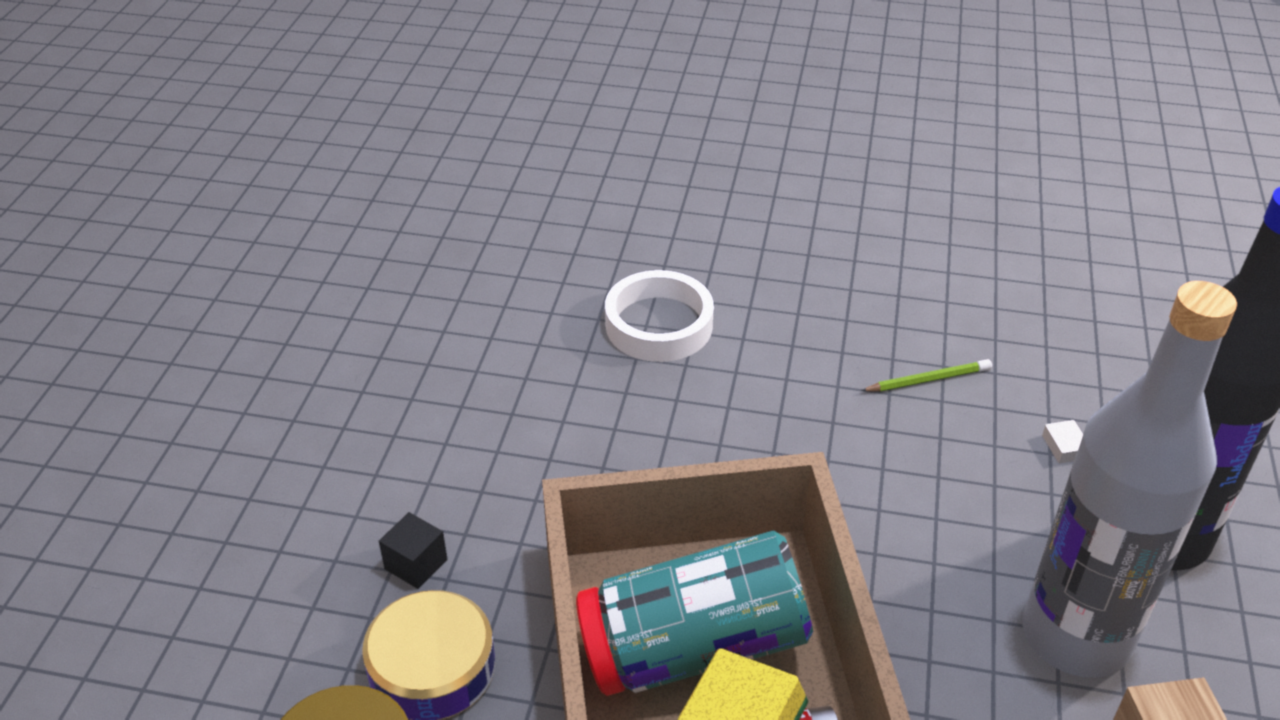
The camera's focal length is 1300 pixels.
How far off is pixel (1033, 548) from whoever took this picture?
It's 95.6 cm away.
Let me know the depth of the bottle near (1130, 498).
Maybe 75.8 cm.
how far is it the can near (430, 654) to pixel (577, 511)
approx 14.3 cm
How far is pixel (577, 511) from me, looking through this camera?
Approximately 91.6 cm.
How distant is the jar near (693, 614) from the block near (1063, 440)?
Close to 37.5 cm.
